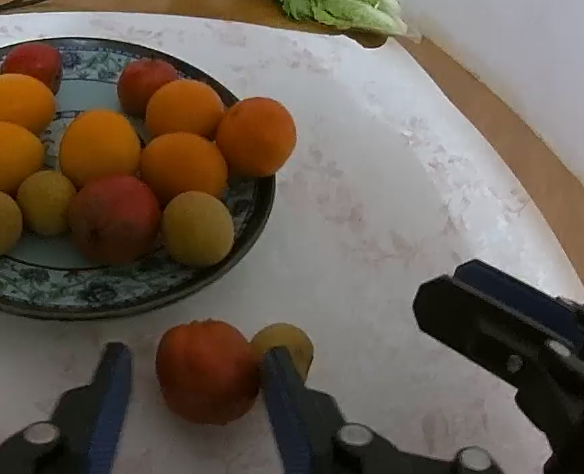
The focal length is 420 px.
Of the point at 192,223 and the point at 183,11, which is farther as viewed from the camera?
the point at 183,11

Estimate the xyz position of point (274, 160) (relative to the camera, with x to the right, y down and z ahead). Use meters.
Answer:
(-0.007, -0.031, 0.167)

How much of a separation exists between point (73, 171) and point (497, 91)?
2.081 ft

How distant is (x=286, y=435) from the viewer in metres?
0.087

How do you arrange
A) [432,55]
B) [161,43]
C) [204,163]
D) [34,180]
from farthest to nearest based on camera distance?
1. [432,55]
2. [161,43]
3. [204,163]
4. [34,180]

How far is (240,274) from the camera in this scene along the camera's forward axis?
16.8 centimetres

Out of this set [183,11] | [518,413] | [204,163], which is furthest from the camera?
[183,11]

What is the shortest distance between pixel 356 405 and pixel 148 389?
0.081 metres

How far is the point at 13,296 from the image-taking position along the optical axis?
0.107 meters

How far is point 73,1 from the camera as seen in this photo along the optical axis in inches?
10.66

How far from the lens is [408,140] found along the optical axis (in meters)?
0.300

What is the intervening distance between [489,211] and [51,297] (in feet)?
0.940

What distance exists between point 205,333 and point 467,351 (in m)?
0.078

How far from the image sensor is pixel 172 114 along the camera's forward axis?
165mm

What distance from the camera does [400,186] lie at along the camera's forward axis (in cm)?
25.8

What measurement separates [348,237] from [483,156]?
205 mm

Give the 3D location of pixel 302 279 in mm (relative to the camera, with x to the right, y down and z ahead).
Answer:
(5, 18, 180)

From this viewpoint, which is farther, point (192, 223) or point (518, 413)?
point (518, 413)

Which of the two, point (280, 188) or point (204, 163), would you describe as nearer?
point (204, 163)

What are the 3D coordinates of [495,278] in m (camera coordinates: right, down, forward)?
(0.079, 0.015, 0.145)

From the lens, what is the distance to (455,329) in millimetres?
117

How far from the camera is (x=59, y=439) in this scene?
6.4 centimetres

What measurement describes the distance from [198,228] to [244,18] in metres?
0.293
